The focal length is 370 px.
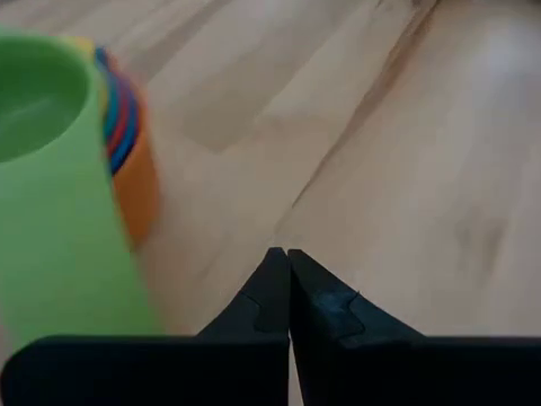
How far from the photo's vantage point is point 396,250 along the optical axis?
16.9 cm

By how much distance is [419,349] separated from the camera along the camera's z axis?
3.8 cm

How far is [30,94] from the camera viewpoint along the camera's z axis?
12.5 cm

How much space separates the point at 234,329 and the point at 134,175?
0.090 meters

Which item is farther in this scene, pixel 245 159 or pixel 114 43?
pixel 114 43

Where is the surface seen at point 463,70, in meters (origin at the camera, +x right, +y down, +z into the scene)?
(0.126, -0.086, 0.241)

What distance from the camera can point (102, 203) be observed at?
104mm

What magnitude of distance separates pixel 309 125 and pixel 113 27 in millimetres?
156

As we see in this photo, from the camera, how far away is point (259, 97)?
217mm

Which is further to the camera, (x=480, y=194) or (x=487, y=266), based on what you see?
(x=480, y=194)

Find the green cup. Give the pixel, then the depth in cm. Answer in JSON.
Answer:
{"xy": [2, 113], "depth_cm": 12.2}

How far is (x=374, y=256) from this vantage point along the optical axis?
16.7 centimetres

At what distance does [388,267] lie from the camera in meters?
0.164

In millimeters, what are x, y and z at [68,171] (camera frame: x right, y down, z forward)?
(-57, -9, 101)

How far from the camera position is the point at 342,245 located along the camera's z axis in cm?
16.9

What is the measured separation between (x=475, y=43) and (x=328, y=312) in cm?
26.5

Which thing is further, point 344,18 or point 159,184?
point 344,18

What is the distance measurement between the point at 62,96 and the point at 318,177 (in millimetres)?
119
